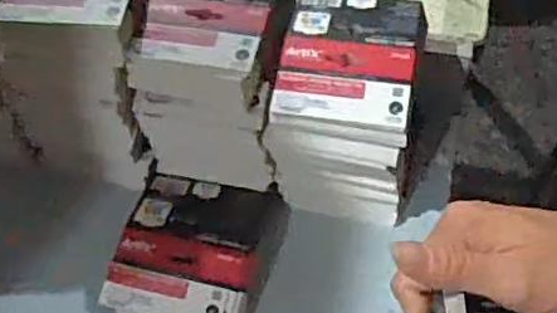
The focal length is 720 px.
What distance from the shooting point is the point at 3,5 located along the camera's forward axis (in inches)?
21.35

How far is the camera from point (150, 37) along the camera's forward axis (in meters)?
0.557

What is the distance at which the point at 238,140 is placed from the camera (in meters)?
0.581

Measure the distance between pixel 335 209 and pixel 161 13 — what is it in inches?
8.60

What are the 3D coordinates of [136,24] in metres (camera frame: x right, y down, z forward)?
(-0.109, -0.102, 0.554)

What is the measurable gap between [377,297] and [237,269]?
11.6 cm

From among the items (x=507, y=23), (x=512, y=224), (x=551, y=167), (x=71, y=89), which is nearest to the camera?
(x=512, y=224)

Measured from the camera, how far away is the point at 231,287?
566 millimetres

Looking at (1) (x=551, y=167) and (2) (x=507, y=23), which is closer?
(1) (x=551, y=167)

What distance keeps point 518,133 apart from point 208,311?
3.310 feet

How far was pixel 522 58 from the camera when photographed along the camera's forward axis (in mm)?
1484

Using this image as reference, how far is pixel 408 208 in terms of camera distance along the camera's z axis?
2.056ft

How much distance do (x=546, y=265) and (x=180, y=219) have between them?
0.351 meters

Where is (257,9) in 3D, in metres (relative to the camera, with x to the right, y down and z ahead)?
(-0.017, -0.116, 0.566)

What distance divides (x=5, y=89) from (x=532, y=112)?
3.634 ft

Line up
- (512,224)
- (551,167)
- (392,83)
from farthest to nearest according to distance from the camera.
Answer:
1. (551,167)
2. (392,83)
3. (512,224)

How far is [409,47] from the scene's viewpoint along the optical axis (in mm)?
531

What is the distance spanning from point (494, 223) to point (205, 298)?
0.296m

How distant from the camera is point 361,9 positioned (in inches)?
22.36

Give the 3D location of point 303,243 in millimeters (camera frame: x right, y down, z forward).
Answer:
(21, 71, 587)

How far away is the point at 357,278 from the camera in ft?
1.907

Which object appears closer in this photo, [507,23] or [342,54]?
[342,54]

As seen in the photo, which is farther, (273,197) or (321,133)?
(273,197)
